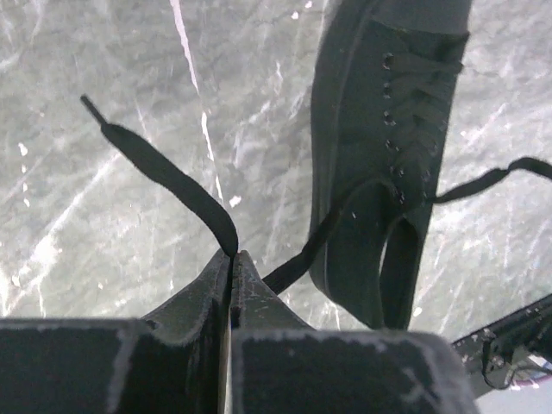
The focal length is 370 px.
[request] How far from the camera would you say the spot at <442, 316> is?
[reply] 16.1in.
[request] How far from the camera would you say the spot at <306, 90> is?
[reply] 9.7in.
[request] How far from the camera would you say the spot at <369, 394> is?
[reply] 1.2in.
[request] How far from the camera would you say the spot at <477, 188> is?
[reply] 13.8in.
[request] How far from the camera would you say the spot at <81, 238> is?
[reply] 8.7in.
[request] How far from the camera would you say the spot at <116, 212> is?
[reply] 8.8in.
